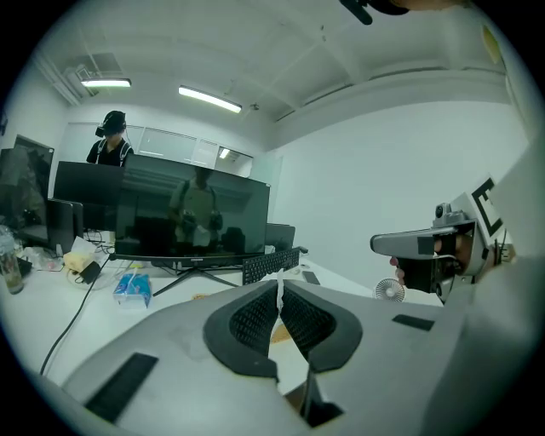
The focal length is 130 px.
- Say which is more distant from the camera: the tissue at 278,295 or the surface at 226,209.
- the surface at 226,209
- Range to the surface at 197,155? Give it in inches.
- roughly 93.8 in
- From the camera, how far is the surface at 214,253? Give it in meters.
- roughly 0.480 m
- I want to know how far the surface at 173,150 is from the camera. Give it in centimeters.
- roughly 206.8 cm
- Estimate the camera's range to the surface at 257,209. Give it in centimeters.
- roughly 59.9 cm
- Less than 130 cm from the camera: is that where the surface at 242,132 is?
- no
